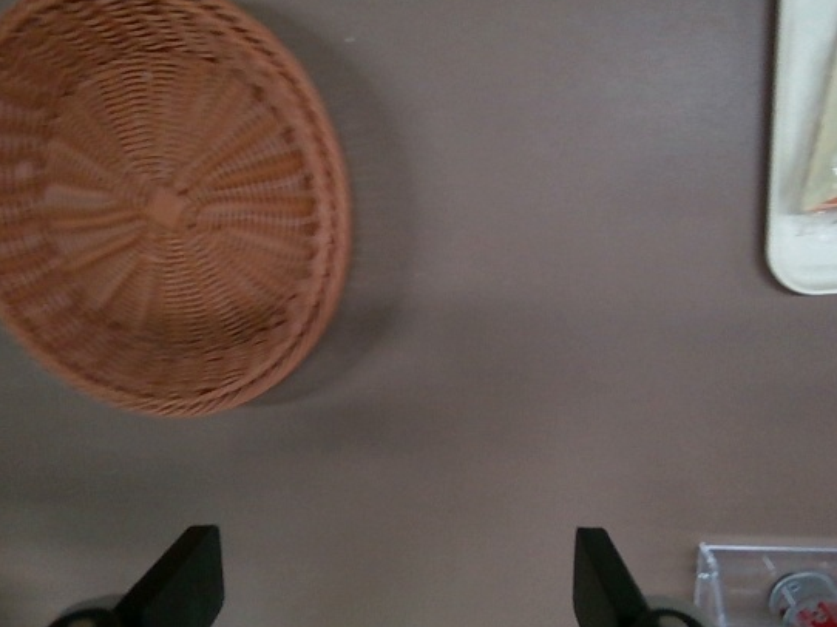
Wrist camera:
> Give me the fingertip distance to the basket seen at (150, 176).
0.384 meters away.
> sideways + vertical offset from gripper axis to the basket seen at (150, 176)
The gripper should go 0.204 meters left and 0.127 meters up.
